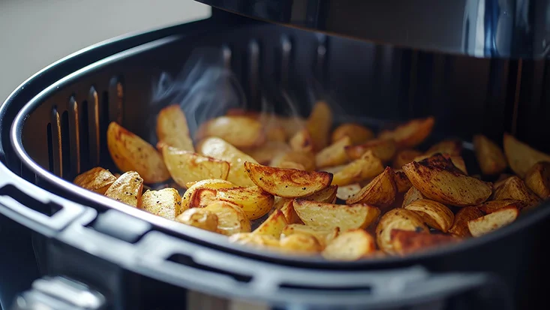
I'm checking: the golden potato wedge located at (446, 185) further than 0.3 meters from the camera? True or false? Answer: true
